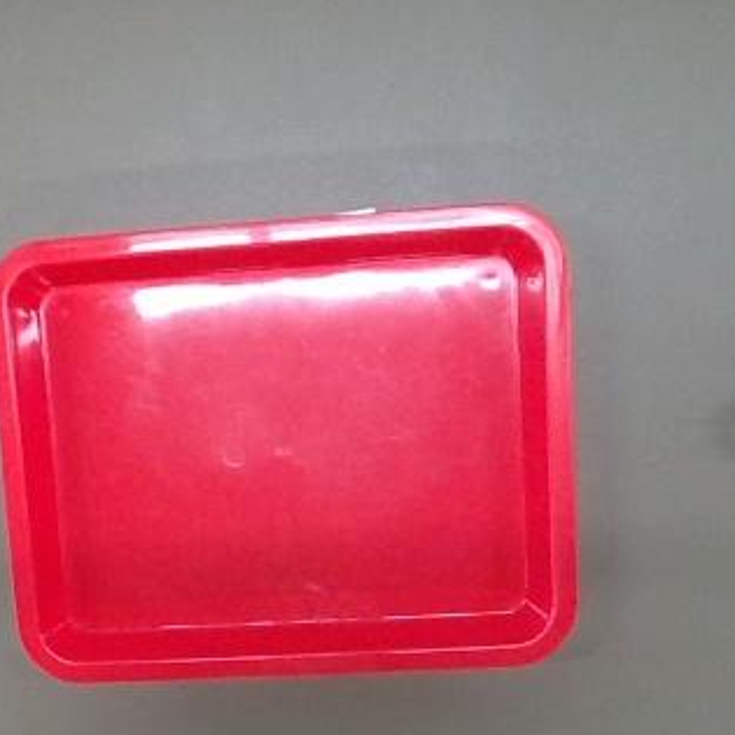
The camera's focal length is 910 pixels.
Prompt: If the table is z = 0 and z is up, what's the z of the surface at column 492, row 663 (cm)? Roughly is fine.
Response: Its height is 3 cm.

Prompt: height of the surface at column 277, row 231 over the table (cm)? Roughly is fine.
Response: Its height is 2 cm.

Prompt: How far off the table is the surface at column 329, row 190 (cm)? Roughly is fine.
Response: Its height is 0 cm.

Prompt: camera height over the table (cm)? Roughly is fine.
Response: It's 55 cm up.

